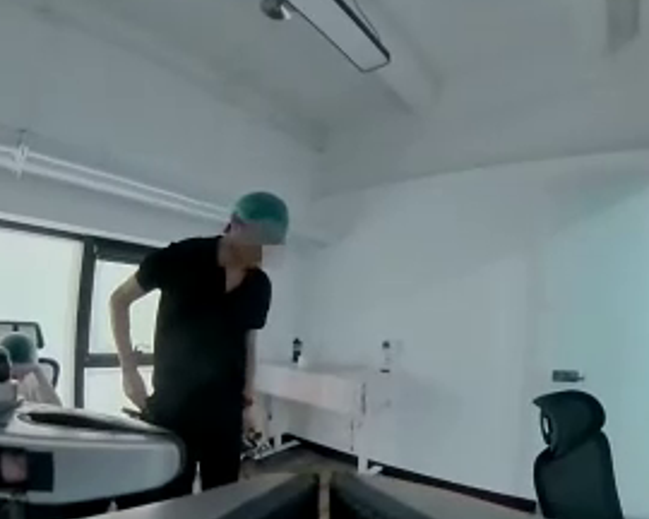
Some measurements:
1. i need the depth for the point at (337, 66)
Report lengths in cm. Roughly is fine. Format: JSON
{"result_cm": 294}
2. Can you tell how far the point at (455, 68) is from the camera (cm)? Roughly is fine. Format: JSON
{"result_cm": 293}
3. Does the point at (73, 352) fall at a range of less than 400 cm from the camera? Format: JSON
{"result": true}
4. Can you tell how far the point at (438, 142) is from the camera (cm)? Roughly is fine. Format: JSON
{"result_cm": 303}
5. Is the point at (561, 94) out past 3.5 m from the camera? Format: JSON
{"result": false}
